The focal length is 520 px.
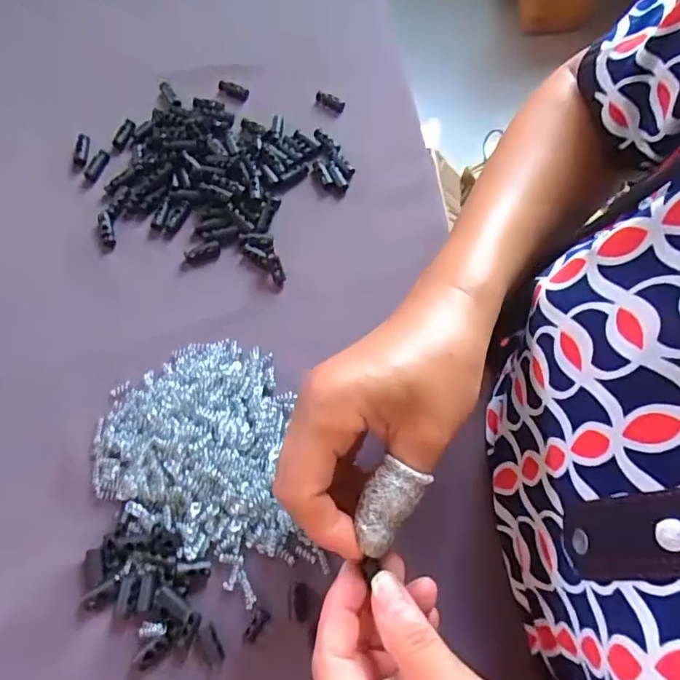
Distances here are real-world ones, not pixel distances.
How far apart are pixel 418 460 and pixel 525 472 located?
0.253ft

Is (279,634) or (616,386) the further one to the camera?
(279,634)

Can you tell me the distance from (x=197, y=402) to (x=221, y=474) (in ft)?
0.144

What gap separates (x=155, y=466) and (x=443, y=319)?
178 millimetres

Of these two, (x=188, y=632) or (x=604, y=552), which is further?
(x=188, y=632)

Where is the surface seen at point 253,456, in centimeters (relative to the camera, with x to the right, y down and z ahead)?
(-5.0, 6.8, 30.2)

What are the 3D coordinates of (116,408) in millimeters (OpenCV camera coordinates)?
(-135, 41, 312)

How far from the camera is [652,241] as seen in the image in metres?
0.204

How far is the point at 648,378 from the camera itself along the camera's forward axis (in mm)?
193

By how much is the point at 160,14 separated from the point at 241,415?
23.20 inches

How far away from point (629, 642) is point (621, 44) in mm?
285

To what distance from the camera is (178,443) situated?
0.289 metres

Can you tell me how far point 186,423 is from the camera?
0.294m

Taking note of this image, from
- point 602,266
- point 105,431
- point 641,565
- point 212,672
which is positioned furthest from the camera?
point 105,431

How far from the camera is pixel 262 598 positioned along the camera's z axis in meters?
0.278

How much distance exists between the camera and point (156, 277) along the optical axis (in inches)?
14.40

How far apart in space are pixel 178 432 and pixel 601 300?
0.735 ft

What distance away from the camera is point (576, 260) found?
234mm

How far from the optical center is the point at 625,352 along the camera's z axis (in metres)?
0.201

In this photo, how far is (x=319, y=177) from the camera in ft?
1.297

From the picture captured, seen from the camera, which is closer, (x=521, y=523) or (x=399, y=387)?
(x=399, y=387)

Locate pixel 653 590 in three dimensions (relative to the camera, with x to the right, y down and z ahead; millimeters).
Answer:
(110, 88, 181)

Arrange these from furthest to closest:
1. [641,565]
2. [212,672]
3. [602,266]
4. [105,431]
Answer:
1. [105,431]
2. [212,672]
3. [602,266]
4. [641,565]
